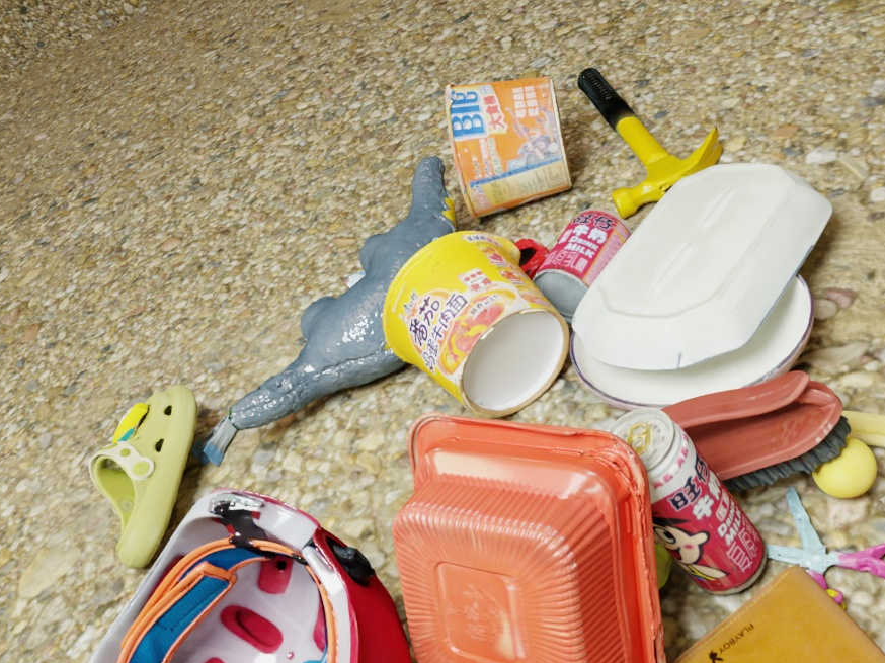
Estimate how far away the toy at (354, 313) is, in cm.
89.8
